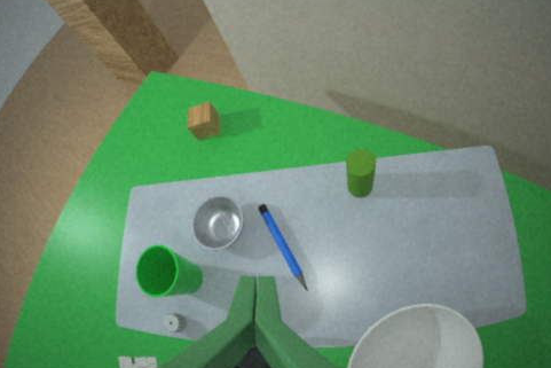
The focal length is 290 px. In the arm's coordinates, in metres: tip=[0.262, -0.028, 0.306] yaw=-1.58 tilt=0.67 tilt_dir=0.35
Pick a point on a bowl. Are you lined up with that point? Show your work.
Bowl: at (418, 352)
Going straight down, the gripper lands at: (322, 297)
Gap right in the picture ≈ 0.126 m
Gap up in the picture ≈ -0.088 m
Picture right, in the arm's axes = (cos(yaw), sin(yaw)) = (cos(-1.58), sin(-1.58)) = (-0.009, -1.000)
Picture up, in the arm's axes = (-sin(yaw), cos(yaw)) = (1.000, -0.009)
Move = gap right * picture right + gap up * picture up = 0.126 * (-0.009, -1.000) + (-0.088) * (1.000, -0.009) = (-0.089, -0.125) m
Goal = tip + move = (0.262, -0.028) + (-0.089, -0.125) = (0.173, -0.153) m
Distance to move = sqrt((-0.089)^2 + (-0.125)^2) = 0.153 m
Lined up (within 0.02 m)? 0.153 >= 0.02, so no
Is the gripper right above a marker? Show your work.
Marker: at (282, 244)
Going straight down, the gripper lands at: (322, 297)
Gap right in the picture ≈ -0.053 m
Gap up in the picture ≈ 0.075 m
Picture right, in the arm's axes = (cos(yaw), sin(yaw)) = (cos(-1.58), sin(-1.58)) = (-0.009, -1.000)
Picture up, in the arm's axes = (-sin(yaw), cos(yaw)) = (1.000, -0.009)
Move = gap right * picture right + gap up * picture up = -0.053 * (-0.009, -1.000) + 0.075 * (1.000, -0.009) = (0.075, 0.052) m
Goal = tip + move = (0.262, -0.028) + (0.075, 0.052) = (0.337, 0.024) m
Distance to move = sqrt(0.075^2 + 0.052^2) = 0.091 m
Lined up (within 0.02 m)? 0.091 >= 0.02, so no
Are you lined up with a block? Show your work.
Block: at (203, 120)
Going straight down, the gripper lands at: (322, 297)
Gap right in the picture ≈ -0.181 m
Gap up in the picture ≈ 0.285 m
Picture right, in the arm's axes = (cos(yaw), sin(yaw)) = (cos(-1.58), sin(-1.58)) = (-0.009, -1.000)
Picture up, in the arm's axes = (-sin(yaw), cos(yaw)) = (1.000, -0.009)
Move = gap right * picture right + gap up * picture up = -0.181 * (-0.009, -1.000) + 0.285 * (1.000, -0.009) = (0.287, 0.178) m
Goal = tip + move = (0.262, -0.028) + (0.287, 0.178) = (0.549, 0.150) m
Distance to move = sqrt(0.287^2 + 0.178^2) = 0.338 m
Lined up (within 0.02 m)? 0.338 >= 0.02, so no
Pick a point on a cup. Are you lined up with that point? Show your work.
Cup: at (163, 272)
Going straight down, the gripper lands at: (322, 297)
Gap right in the picture ≈ -0.230 m
Gap up in the picture ≈ 0.032 m
Picture right, in the arm's axes = (cos(yaw), sin(yaw)) = (cos(-1.58), sin(-1.58)) = (-0.009, -1.000)
Picture up, in the arm's axes = (-sin(yaw), cos(yaw)) = (1.000, -0.009)
Move = gap right * picture right + gap up * picture up = -0.230 * (-0.009, -1.000) + 0.032 * (1.000, -0.009) = (0.034, 0.230) m
Goal = tip + move = (0.262, -0.028) + (0.034, 0.230) = (0.296, 0.202) m
Distance to move = sqrt(0.034^2 + 0.230^2) = 0.232 m
Lined up (within 0.02 m)? 0.232 >= 0.02, so no
